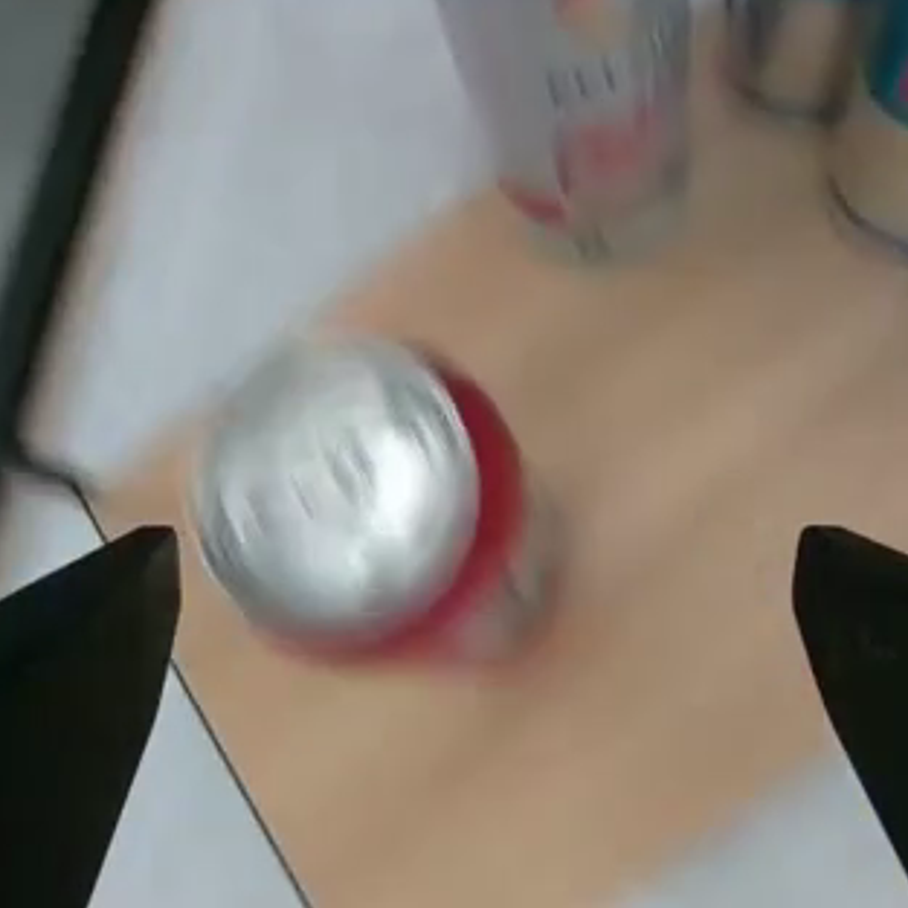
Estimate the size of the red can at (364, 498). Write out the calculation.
Real size ≈ 6.1 cm
Edge pixels: (194, 508), (524, 489)
Size in pixels = √((524 - 194)² + (508 - 489)²) = 331 px
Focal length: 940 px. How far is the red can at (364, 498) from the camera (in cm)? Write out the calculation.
Depth = focal length · real size / size in pixels = 940 · 6.1 / 331 = 17.3 cm
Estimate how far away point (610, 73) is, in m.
0.21
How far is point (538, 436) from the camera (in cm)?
27.8
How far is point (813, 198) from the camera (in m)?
0.28
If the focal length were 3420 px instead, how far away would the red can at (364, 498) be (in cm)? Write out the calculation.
Depth = focal length · real size / size in pixels = 3420 · 6.1 / 331 = 63.0 cm
